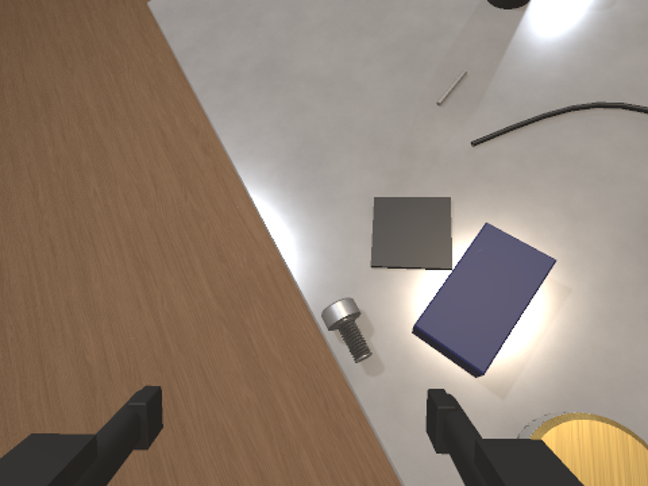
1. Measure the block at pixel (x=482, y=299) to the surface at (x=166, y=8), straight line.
Approximately 0.565 metres.
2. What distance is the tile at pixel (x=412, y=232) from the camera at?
Approximately 0.350 metres.
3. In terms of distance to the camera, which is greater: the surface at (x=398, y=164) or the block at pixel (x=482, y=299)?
The surface at (x=398, y=164).
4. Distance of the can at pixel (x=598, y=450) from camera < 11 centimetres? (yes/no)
No.
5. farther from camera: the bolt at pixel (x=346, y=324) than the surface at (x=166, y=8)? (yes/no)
No.
